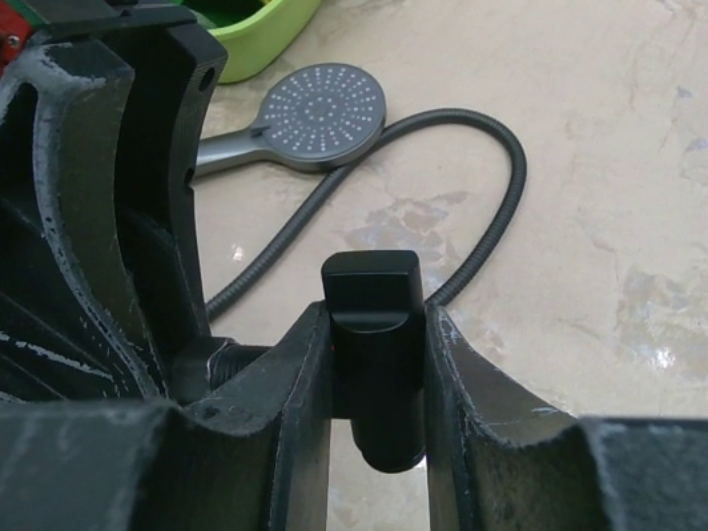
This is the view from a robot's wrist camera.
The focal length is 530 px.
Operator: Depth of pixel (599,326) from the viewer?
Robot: Somewhere near 15.3 inches.
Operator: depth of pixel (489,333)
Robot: That's 15.4 inches.
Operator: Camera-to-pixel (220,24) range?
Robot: I'd say 20.0 inches.
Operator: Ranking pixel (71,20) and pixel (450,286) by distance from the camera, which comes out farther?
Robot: Probably pixel (450,286).
